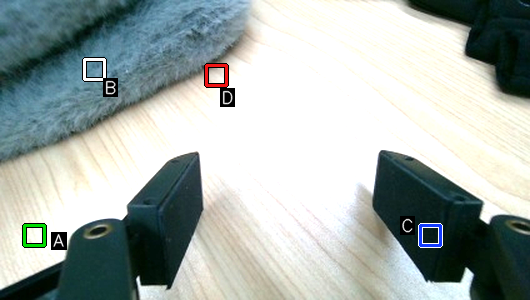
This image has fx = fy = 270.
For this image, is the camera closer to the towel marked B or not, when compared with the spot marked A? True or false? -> False
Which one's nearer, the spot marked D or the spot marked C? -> Closer: the spot marked C
